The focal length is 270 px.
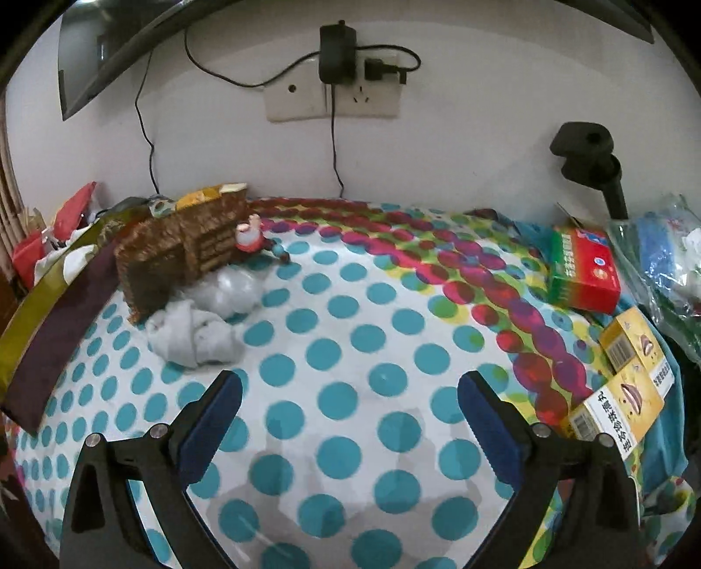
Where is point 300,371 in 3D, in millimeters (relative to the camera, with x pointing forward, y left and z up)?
(167, 32, -47)

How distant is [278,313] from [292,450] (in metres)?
0.107

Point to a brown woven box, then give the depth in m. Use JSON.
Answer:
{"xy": [175, 258], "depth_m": 0.163}

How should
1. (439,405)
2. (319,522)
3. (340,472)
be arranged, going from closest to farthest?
(319,522) < (340,472) < (439,405)

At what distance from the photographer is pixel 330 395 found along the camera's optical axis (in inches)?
6.08

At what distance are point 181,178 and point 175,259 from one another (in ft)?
1.181

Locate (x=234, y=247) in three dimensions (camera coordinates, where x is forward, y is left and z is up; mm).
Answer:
(215, 100, 43)

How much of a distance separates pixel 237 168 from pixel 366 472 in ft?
1.387

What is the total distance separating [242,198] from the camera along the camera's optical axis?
0.199 m

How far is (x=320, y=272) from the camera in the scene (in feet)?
0.786

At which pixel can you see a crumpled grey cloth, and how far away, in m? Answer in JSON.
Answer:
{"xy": [192, 337], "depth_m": 0.153}

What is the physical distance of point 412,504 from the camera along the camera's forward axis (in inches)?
4.10

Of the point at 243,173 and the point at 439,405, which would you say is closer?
the point at 439,405

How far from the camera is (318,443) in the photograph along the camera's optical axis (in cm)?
13.3

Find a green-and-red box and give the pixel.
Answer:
(583, 272)

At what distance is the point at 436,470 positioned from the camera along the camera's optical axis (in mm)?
116

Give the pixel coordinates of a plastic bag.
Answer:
[665,262]

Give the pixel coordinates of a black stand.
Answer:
(587,153)

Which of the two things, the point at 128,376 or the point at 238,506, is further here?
the point at 128,376

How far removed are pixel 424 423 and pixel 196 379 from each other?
0.503 feet

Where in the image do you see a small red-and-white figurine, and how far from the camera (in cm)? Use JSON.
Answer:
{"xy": [249, 236], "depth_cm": 22.2}

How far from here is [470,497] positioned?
4.00 inches

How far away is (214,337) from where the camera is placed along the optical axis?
15.9cm
